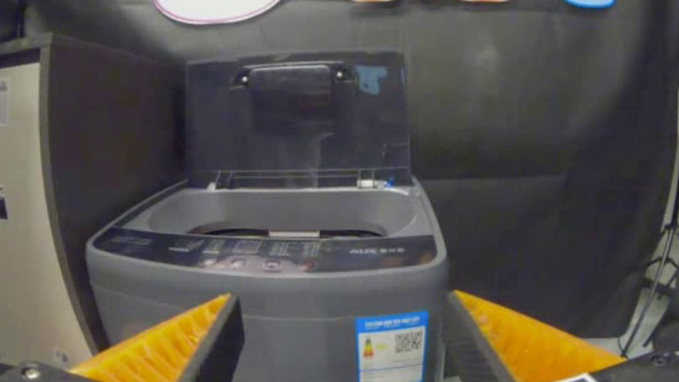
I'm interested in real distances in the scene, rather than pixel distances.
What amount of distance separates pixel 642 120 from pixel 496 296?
20.12 inches

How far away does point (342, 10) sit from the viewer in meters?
0.606

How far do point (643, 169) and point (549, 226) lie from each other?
26.7 cm

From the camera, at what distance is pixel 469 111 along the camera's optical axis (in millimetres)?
648

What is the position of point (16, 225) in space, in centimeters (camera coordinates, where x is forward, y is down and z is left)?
(31.6, 5.4, 32.1)

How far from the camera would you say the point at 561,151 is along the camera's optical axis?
26.51 inches

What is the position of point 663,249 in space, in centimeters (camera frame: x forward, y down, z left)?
(80.1, 20.9, -81.9)

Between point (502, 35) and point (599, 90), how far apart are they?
232 millimetres

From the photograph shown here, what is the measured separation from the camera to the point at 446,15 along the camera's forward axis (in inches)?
23.91

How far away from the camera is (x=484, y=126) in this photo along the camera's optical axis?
0.656 m

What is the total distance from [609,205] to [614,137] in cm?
16.0

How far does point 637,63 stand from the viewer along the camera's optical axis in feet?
2.062

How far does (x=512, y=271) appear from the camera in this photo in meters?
0.741

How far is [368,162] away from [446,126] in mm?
184

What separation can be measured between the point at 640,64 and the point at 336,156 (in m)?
0.663

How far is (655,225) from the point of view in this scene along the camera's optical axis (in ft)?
2.437

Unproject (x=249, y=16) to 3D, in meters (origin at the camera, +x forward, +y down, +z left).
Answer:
(0.605, -0.325, 0.152)

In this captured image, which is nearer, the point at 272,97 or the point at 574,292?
the point at 272,97

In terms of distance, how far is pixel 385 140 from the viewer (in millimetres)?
556
